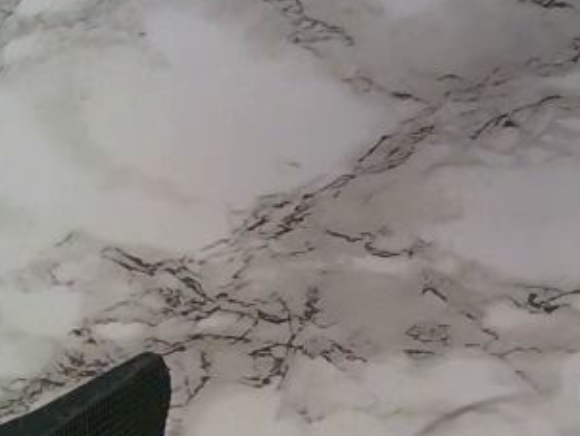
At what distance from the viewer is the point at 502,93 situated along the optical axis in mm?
238

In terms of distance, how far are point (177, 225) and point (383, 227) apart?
0.072 metres

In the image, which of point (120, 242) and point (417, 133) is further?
point (120, 242)

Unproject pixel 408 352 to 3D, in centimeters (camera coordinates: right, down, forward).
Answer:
(3.8, 4.3, 23.7)

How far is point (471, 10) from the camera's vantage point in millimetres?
245

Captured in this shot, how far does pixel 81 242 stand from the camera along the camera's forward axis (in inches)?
10.91

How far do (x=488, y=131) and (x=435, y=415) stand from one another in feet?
0.302

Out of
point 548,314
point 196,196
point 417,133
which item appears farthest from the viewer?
point 196,196

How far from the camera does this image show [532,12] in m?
0.238

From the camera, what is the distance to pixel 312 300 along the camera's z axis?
249 millimetres

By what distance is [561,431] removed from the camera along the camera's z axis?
219 mm

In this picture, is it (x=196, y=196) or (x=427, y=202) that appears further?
(x=196, y=196)

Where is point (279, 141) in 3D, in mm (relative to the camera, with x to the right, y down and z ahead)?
(-3, -25, 259)

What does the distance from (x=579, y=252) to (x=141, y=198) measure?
14.9 cm

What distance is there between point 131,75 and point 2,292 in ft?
0.296

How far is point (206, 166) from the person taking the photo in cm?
26.6

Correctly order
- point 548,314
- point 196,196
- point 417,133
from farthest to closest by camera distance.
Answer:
1. point 196,196
2. point 417,133
3. point 548,314

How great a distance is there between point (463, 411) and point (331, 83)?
0.116 m

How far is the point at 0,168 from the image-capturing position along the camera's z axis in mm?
290

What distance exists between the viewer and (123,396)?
126 mm

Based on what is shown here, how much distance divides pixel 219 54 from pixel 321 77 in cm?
3.7

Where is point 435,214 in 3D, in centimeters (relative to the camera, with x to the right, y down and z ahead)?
(4.7, -0.1, 24.0)
